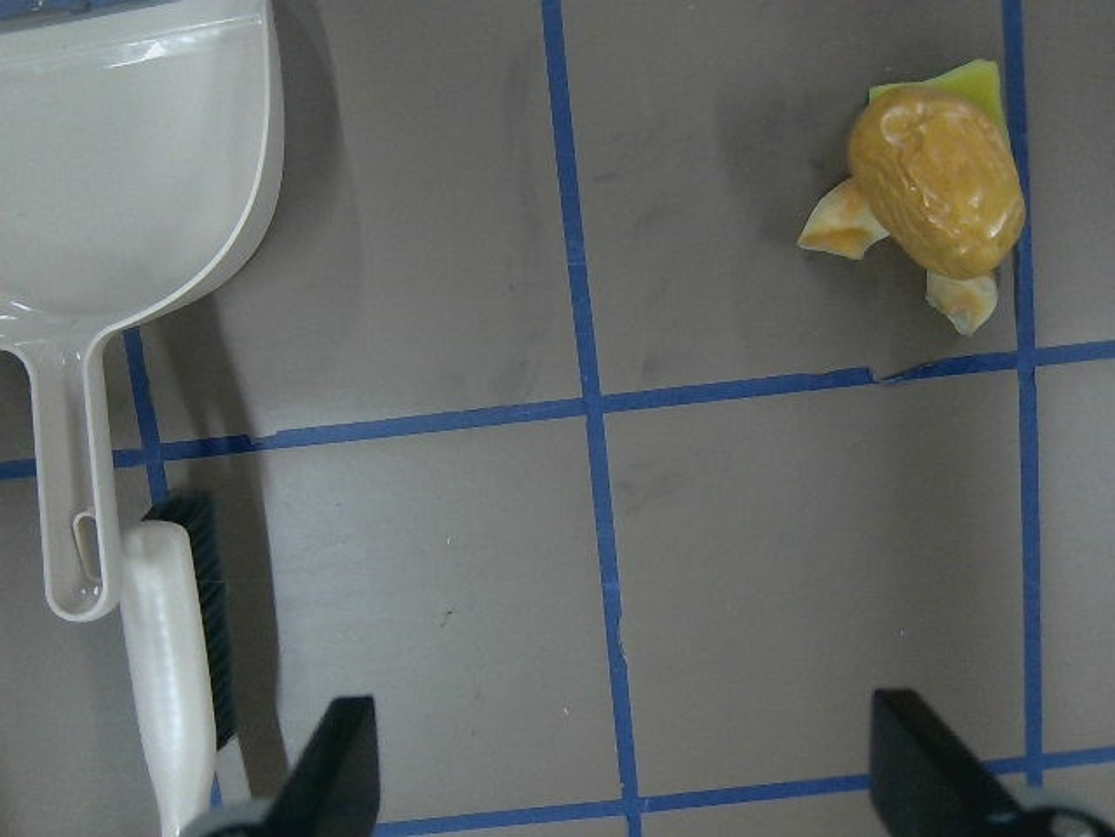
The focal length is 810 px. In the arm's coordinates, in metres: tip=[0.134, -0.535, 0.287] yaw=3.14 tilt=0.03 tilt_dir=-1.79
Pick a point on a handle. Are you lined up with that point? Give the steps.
Handle: at (79, 522)
Going straight down, the gripper lands at: (584, 489)
Gap right in the image ≈ -0.231 m
Gap up in the image ≈ 0.003 m
Image right, in the arm's axes = (cos(yaw), sin(yaw)) = (cos(3.14), sin(3.14)) = (-1.000, 0.002)
Image up, in the arm's axes = (-sin(yaw), cos(yaw)) = (-0.002, -1.000)
Move = gap right × image right + gap up × image up = -0.231 × (-1.000, 0.002) + 0.003 × (-0.002, -1.000) = (0.231, -0.003) m
New position = tip + move = (0.134, -0.535) + (0.231, -0.003) = (0.365, -0.538) m
Length of the move = √(0.231² + (-0.003)²) = 0.231 m
Lined up (within 0.02 m)? 0.231 ≥ 0.02, so no
